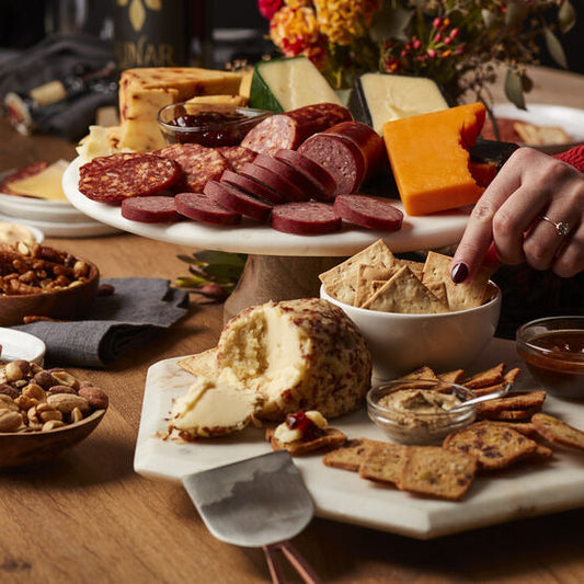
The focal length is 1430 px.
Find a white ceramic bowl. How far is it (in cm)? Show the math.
Location: (425, 335)
Edges: (366, 340), (493, 333)
Apparent span = sqrt((493 - 366)^2 + (340 - 333)^2) = 127 px
True span ≈ 7.9 cm
Depth = focal length * true span / apparent span = 1430 * 7.9 / 127 = 89.0 cm
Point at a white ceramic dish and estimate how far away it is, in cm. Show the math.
Location: (271, 238)
Edges: (67, 195), (455, 241)
Apparent span = sqrt((455 - 67)^2 + (241 - 195)^2) = 391 px
True span ≈ 25.6 cm
Depth = focal length * true span / apparent span = 1430 * 25.6 / 391 = 93.6 cm
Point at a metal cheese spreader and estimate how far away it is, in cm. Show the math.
Location: (256, 507)
Edges: (205, 470), (320, 581)
Apparent span = sqrt((320 - 205)^2 + (581 - 470)^2) = 160 px
True span ≈ 8.5 cm
Depth = focal length * true span / apparent span = 1430 * 8.5 / 160 = 76.0 cm
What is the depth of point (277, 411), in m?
0.844
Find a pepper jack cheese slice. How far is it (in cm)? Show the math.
Location: (162, 94)
Edges: (121, 121), (238, 72)
Apparent span = sqrt((238 - 121)^2 + (121 - 72)^2) = 127 px
True span ≈ 10.2 cm
Depth = focal length * true span / apparent span = 1430 * 10.2 / 127 = 114.9 cm
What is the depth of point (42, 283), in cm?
106.0
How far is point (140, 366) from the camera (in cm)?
101.5
